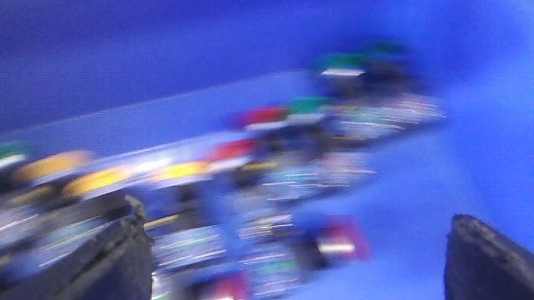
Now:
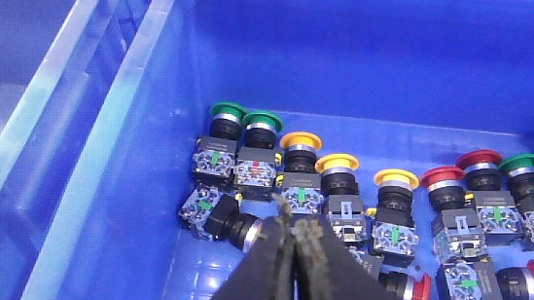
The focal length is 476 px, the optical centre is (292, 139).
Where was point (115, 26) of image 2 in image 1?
out of view
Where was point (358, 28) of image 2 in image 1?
[53, 20]
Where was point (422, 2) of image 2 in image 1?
out of view
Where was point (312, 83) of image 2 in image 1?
[44, 89]
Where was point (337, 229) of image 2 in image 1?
hidden
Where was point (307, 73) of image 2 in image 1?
[29, 82]
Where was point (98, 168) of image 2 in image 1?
out of view
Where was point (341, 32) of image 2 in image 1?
[35, 30]
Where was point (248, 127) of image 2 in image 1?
out of view
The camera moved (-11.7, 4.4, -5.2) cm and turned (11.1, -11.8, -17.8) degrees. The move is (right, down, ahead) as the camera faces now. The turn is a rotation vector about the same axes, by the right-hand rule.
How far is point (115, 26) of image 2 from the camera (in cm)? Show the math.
Same point in image 1: out of view, so can't triangulate
Depth: about 37.4 cm
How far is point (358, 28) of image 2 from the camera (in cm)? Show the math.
Same point in image 1: (53, 20)
Lens distortion: small
With the camera's turn undone = (53, 20) rotated by (-11.1, 11.8, 17.8) degrees = (199, 73)
Disparity in x = 199 - 358 = -159 px
Pixels from centre = 199 - 292 = -93 px
Depth = (focal length * move right - pixels from centre * move ahead) / disparity = (476 * (-11.7) - (-93) * (-5.2)) / (-159) = (-5569.2 - 483.6) / (-159) = -6052.8 / (-159) = 38.1 cm
